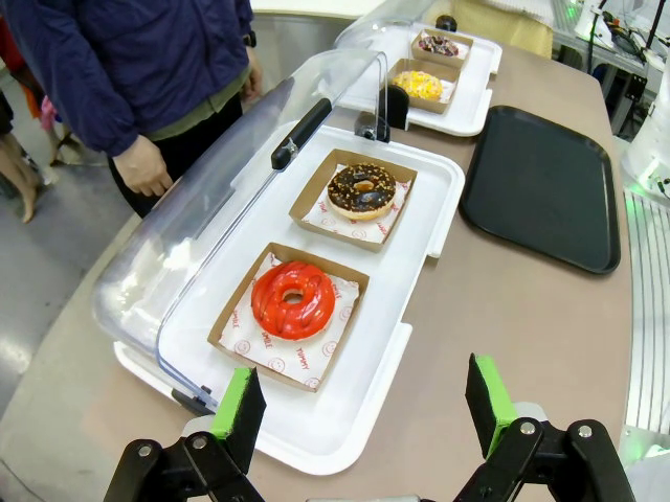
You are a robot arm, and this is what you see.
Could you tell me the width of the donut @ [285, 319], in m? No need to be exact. About 0.09 m.
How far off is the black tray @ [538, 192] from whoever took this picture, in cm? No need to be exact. Roughly 54 cm.
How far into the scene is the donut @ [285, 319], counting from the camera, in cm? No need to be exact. Estimated at 39 cm.
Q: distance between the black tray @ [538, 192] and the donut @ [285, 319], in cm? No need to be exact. Best guess: 43 cm.
